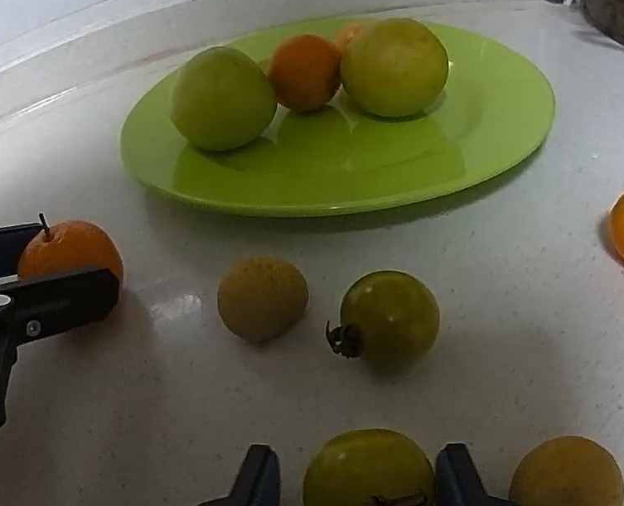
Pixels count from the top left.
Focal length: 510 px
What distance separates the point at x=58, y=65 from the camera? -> About 14.3 in.
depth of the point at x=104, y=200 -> About 9.4 in.
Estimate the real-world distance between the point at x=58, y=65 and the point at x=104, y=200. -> About 8.2 in.
